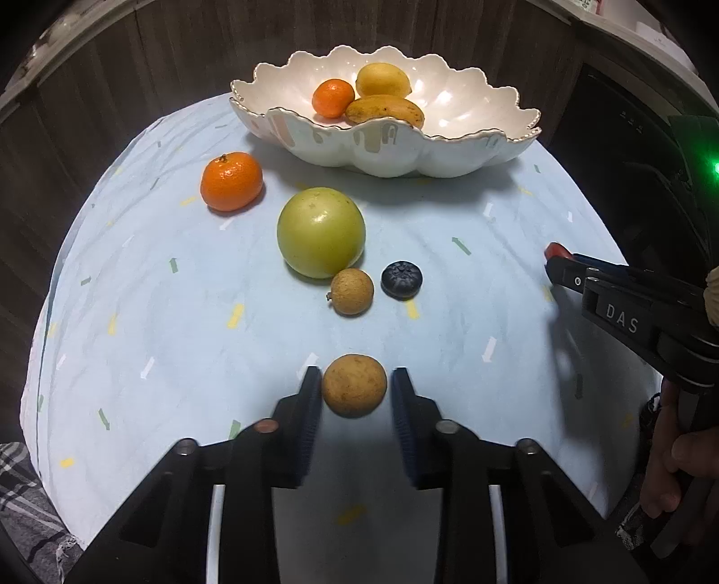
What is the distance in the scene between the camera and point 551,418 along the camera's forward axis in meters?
0.114

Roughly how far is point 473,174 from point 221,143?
25.2 centimetres

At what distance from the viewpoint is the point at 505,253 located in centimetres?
16.7

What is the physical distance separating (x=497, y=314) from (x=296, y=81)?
319 mm

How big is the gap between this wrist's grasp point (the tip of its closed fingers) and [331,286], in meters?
0.047

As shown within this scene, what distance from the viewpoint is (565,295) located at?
0.151 meters

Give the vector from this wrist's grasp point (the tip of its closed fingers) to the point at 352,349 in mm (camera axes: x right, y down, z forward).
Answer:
(-1, -13, 5)

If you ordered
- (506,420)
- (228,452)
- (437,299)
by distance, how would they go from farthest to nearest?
(437,299), (506,420), (228,452)

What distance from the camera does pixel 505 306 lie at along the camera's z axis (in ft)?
0.485

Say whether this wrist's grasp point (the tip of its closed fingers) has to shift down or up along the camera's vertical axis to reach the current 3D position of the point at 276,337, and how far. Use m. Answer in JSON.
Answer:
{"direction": "up", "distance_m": 0.019}

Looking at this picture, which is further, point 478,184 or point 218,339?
point 478,184

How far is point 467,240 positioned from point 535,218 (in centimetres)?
8.0

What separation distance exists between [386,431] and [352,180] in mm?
174

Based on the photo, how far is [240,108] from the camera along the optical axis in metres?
0.145

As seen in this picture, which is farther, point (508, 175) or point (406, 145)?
point (508, 175)

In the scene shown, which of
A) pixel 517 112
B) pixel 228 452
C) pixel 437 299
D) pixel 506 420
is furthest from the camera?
pixel 517 112

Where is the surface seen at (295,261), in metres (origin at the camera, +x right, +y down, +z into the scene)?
(-0.031, -0.022, 0.136)

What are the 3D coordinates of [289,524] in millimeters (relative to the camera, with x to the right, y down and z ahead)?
(-30, 98, 93)

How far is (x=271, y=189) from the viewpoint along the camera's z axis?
0.192m

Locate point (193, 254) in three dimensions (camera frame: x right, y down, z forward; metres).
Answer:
(-0.109, -0.035, 0.161)

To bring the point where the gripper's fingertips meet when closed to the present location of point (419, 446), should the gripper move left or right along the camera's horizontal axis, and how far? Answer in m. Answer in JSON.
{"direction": "right", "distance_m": 0.020}

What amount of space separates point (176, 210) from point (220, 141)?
111mm

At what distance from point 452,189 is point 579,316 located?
136 mm

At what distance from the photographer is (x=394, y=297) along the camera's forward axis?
0.150 m

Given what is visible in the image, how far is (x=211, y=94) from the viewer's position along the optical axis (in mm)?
399

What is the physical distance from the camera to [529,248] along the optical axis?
17.0 centimetres

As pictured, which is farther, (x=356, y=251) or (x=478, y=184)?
(x=478, y=184)
